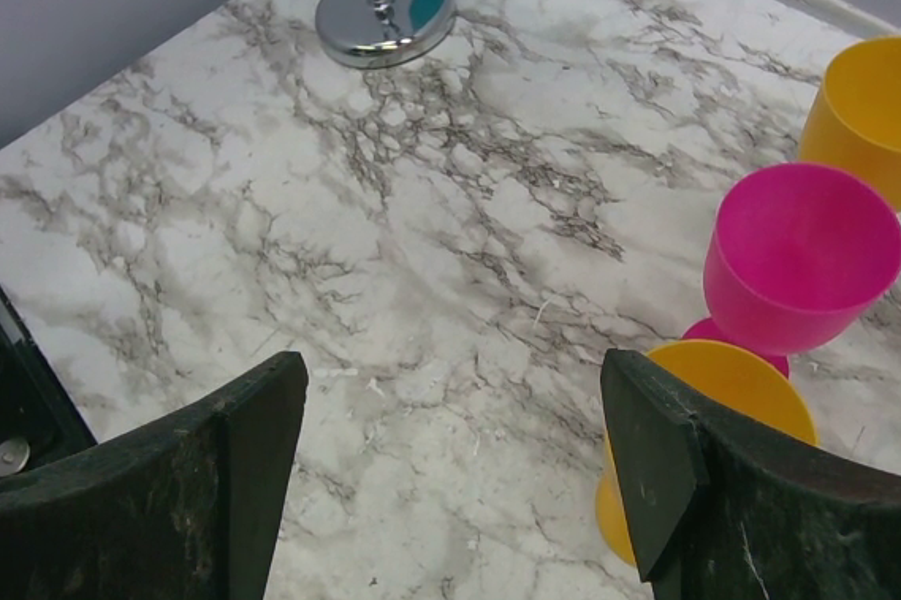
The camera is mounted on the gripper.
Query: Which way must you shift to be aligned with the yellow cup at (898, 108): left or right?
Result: right
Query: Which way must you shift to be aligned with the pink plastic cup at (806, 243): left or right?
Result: right
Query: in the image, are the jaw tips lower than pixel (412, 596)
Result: no
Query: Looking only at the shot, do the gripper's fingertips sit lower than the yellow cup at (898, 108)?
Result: yes
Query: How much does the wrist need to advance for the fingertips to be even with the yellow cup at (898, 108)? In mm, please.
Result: 218 millimetres
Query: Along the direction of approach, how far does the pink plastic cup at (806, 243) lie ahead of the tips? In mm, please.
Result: 147 millimetres
